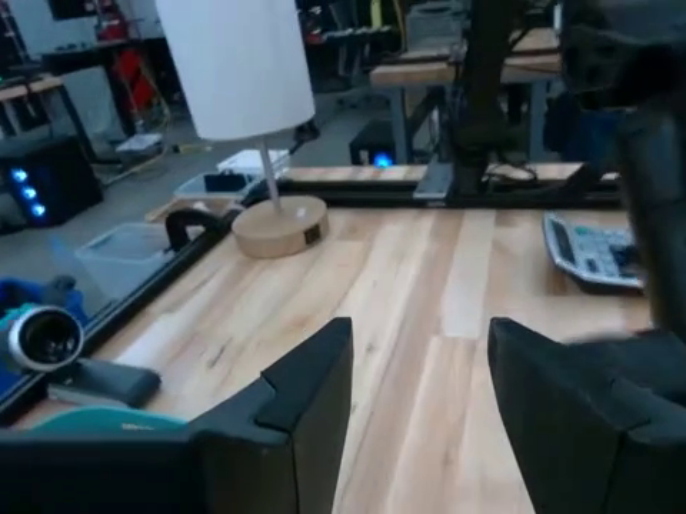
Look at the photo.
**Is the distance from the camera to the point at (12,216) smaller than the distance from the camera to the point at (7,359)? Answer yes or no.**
no

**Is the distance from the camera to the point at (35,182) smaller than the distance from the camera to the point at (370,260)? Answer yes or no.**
no

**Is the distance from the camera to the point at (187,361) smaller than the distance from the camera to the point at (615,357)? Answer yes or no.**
no

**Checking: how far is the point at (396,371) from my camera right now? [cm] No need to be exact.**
42 centimeters

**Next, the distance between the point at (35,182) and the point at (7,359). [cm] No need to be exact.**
340 centimeters

